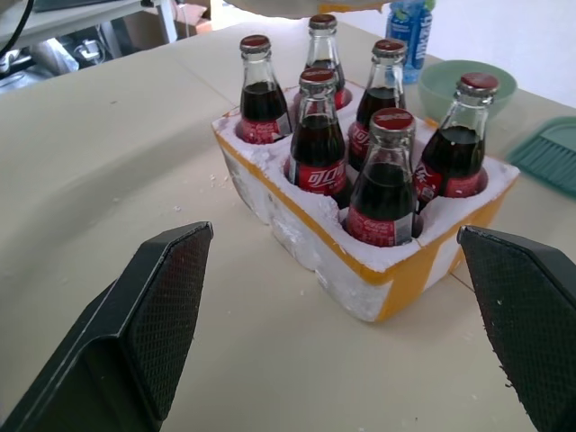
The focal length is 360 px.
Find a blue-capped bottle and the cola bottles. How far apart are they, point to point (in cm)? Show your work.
Blue-capped bottle: at (409, 31), depth: about 56.9 cm
Cola bottles: at (382, 180), depth: about 23.4 cm
Difference in the image plane: about 30.8 cm
Depth difference = 56.9 - 23.4 = 33.5 cm
Straight-line distance = sqrt(difference in the image plane^2 + depth difference^2) = sqrt(30.8^2 + 33.5^2) = 45.5 cm
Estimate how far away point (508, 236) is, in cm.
8.7
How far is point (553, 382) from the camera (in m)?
0.06
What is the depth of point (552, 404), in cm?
6.5
